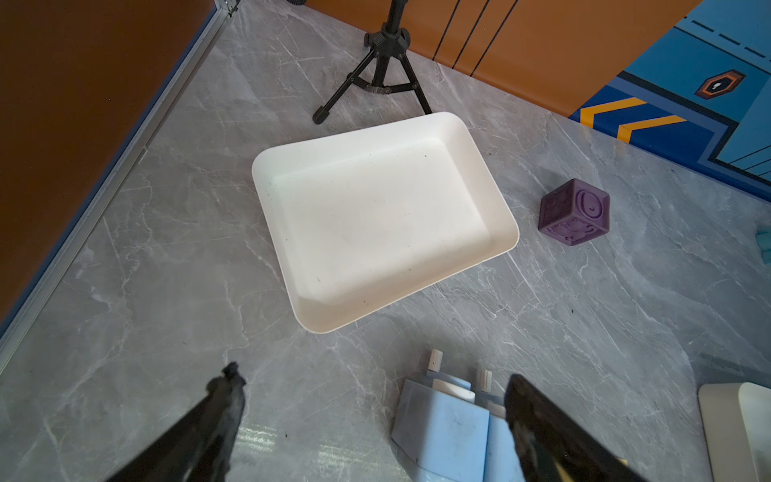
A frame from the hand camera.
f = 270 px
Q: For the white tray at (386,209), what's the left/right correction for the gripper? Answer in a sentence.
A: Relative to the jaws, the side-to-side position of the white tray at (386,209) is 1.1cm to the right.
Q: Is the dark purple block inside 80cm of the manipulator's finger tips?
A: Yes.
Q: Going 10cm along the direction the fingers point: short of the white tray at (386,209) still?
A: Yes.
